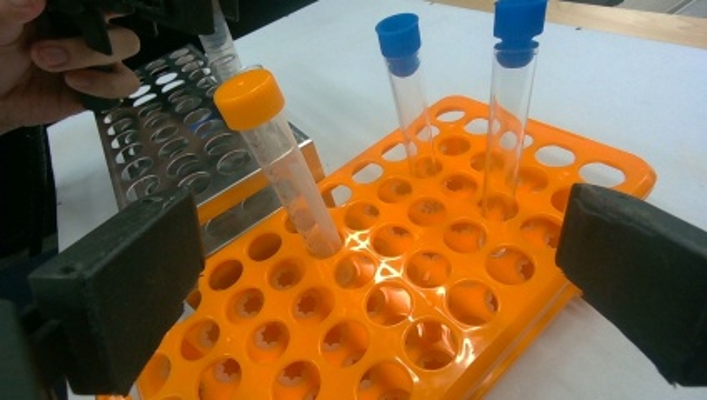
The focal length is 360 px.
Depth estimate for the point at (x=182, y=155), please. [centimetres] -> 20.6 cm
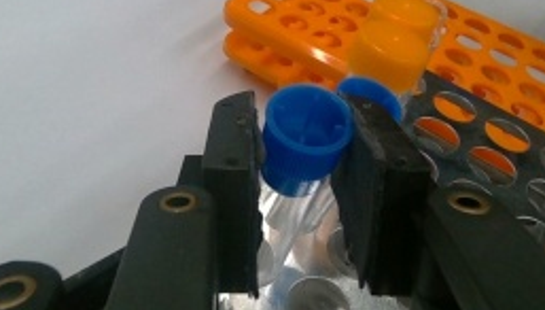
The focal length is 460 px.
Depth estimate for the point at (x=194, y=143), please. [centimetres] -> 25.7 cm
